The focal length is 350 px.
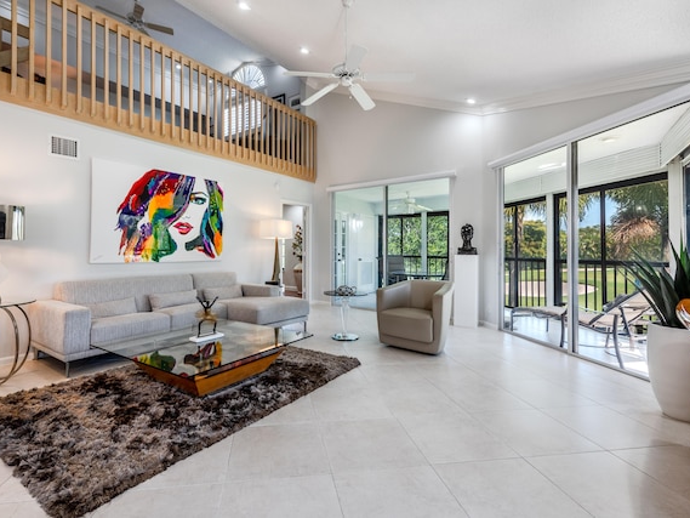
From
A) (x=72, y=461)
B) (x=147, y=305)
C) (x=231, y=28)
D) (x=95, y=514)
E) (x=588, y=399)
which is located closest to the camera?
(x=95, y=514)

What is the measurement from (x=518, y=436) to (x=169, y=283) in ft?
13.7

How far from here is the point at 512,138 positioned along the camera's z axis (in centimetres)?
477

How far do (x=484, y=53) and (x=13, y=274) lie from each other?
210 inches

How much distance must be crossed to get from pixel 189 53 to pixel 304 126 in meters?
2.75

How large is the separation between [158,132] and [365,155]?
11.3 ft

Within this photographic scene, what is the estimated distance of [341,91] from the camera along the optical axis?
6.66 m

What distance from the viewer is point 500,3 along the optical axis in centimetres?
300

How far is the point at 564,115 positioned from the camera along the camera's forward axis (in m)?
4.06

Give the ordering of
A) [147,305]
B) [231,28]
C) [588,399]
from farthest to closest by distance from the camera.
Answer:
[231,28]
[147,305]
[588,399]

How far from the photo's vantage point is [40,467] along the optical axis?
1.73 metres

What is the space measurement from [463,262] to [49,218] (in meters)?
5.12

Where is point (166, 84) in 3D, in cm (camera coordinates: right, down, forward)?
(-333, -326, 647)

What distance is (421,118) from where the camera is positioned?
578cm

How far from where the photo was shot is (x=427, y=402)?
8.61ft

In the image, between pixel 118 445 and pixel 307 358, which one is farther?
pixel 307 358

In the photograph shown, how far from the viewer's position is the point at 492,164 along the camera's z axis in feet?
16.5

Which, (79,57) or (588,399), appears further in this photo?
(79,57)

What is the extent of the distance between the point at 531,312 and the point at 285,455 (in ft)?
13.0

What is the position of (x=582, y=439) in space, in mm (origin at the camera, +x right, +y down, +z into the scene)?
(1416, 1078, 2119)

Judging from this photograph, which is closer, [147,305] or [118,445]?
[118,445]

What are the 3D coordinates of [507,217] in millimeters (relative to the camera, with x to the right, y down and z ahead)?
(2305, -586, 5028)

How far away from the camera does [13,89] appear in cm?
332
